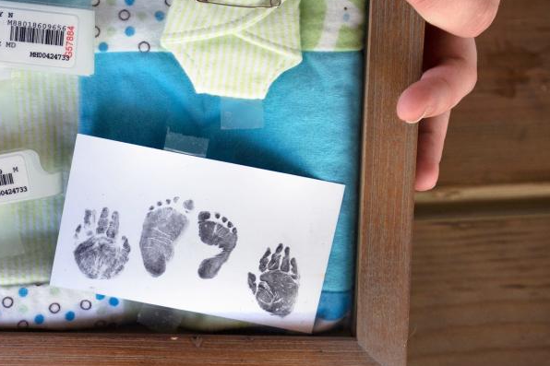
Depth reading at the safety pin, in meters? Format: JSON -> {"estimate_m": 0.443}
how far away is the handprint and footprint card from the camera in this shot
Report lengths in meters. Format: JSON -> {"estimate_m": 0.455}
The spot at pixel 538,185 further away than the spot at pixel 201,356? Format: JSON -> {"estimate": true}
Not the pixel distance, the real one: how far is the handprint and footprint card seen at 196,234 from the safety pin seen at 258,5, in meters? Format: JSON -> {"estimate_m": 0.100}
